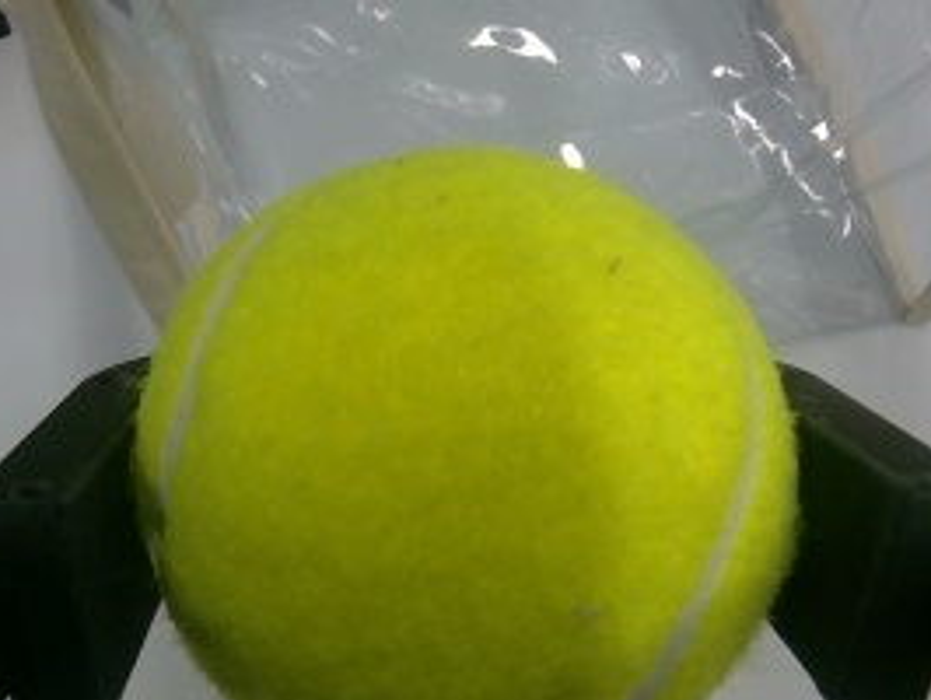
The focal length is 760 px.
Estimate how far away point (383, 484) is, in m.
0.07
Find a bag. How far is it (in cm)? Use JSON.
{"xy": [624, 141], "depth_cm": 29.9}
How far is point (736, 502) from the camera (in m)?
0.07
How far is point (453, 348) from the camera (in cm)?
7.0
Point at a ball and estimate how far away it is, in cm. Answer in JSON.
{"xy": [463, 474], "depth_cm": 6.8}
